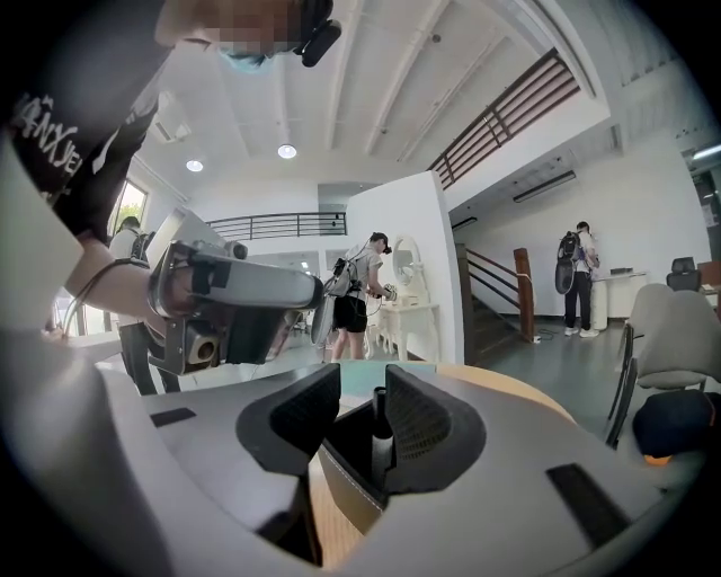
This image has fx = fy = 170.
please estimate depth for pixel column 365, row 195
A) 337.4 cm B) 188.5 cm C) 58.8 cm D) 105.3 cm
A
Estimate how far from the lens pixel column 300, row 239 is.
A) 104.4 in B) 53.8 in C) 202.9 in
C
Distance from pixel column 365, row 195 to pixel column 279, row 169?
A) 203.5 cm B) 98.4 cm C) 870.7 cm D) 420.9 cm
D
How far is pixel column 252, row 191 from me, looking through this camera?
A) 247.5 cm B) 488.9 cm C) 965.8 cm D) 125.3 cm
B
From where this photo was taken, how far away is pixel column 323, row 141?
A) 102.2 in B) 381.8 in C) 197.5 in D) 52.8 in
C
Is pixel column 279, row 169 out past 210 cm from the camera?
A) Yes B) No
A
